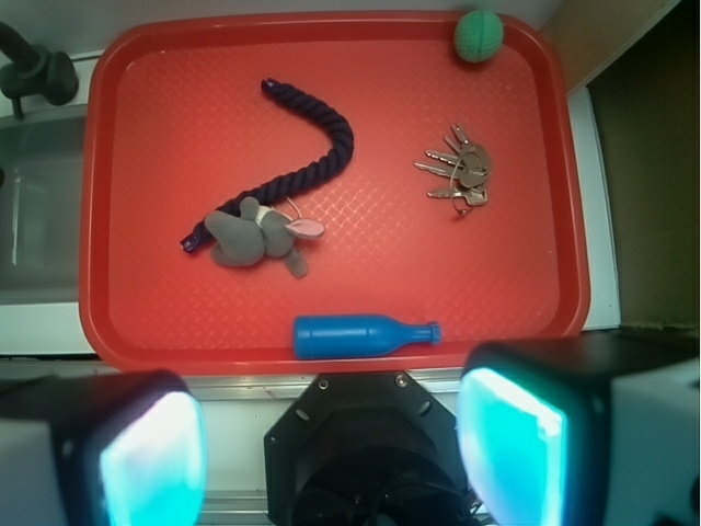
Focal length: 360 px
Prompt: Give me a length estimate for the blue bottle. In centimeters, please.
Response: 11.4

Prompt: Guess how far the keys is from the lens. In centimeters, please.
Response: 30.3

Prompt: will need to grip the blue bottle, how wide is it
In centimeters, please.
Response: 3.2

Prompt: Distance between the tray near [164, 110] and the grey plush mouse near [250, 237] please
In centimeters, please.
Response: 14.3

